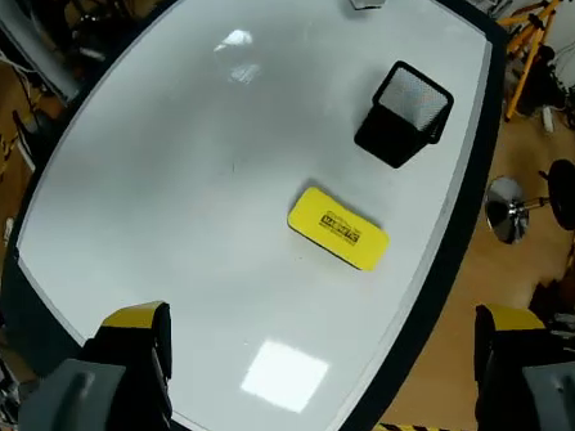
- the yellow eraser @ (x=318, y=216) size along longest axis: 0.108 metres
